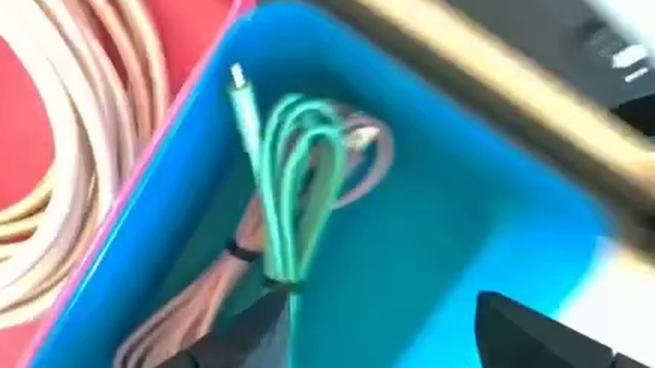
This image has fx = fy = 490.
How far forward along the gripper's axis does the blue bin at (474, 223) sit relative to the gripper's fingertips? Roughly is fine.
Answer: 4 in in the pointing direction.
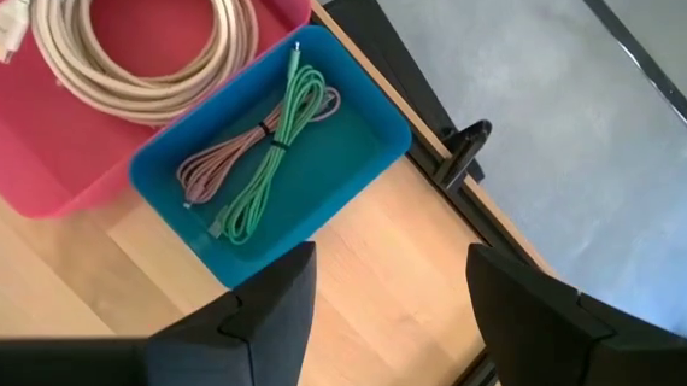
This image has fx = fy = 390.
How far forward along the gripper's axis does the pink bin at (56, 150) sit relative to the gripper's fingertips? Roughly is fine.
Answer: 9 in in the pointing direction.
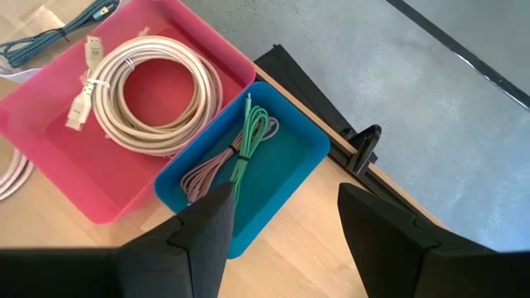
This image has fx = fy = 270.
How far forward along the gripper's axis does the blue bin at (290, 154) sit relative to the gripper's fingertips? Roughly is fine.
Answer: 10 in in the pointing direction.
